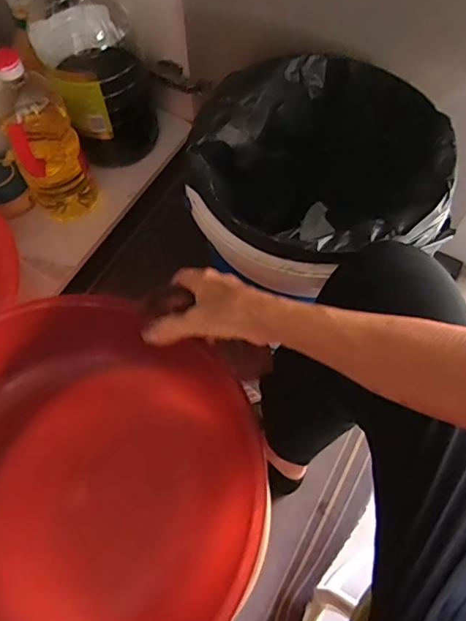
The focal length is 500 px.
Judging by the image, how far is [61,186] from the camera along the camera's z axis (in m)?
0.758

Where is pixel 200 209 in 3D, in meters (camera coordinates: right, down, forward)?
(-0.035, -0.109, 0.528)

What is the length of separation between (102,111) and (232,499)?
22.75 inches

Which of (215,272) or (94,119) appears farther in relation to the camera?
(94,119)

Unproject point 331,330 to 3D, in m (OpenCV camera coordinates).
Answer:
(0.074, 0.014, 0.375)

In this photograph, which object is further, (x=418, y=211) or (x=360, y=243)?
(x=418, y=211)

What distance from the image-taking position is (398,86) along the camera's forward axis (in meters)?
0.567

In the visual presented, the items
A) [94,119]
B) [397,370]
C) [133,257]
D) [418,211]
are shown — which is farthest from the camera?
[133,257]

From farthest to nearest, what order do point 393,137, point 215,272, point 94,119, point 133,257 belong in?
1. point 133,257
2. point 94,119
3. point 393,137
4. point 215,272

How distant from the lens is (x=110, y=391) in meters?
0.663

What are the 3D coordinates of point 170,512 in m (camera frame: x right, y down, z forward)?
(-0.079, 0.253, 0.651)

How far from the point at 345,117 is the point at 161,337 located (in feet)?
1.284

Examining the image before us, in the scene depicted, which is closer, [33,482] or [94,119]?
[33,482]

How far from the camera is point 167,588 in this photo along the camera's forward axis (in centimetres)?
62.4

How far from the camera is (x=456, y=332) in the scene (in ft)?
1.116

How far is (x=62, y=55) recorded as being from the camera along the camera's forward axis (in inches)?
26.54

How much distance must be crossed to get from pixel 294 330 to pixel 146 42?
0.640m

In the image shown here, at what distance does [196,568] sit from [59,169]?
575mm

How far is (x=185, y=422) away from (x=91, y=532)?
169 mm

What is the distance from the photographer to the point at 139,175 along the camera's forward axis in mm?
852

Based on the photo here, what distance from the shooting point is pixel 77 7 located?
24.62 inches

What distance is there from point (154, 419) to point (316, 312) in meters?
0.356

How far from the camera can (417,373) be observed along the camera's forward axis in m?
0.348
